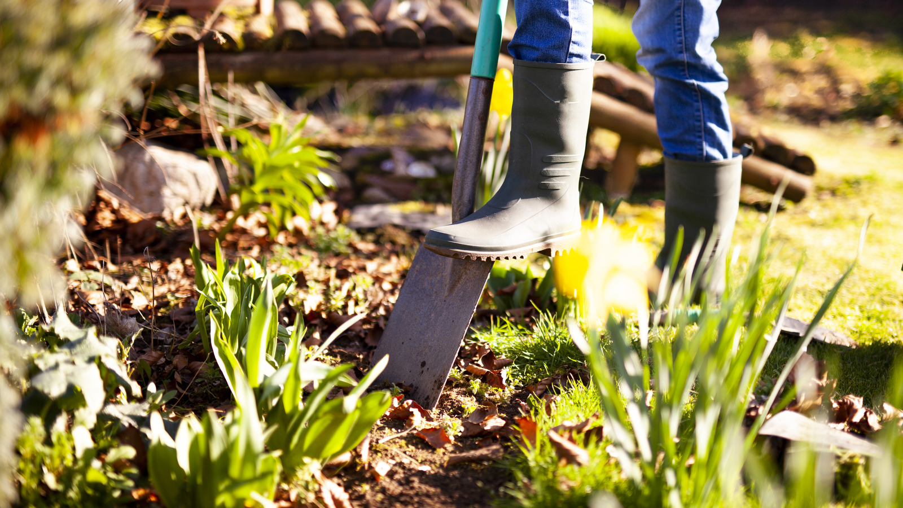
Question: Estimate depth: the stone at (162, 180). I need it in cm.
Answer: approx. 177.2 cm

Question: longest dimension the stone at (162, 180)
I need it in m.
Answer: approx. 0.296 m

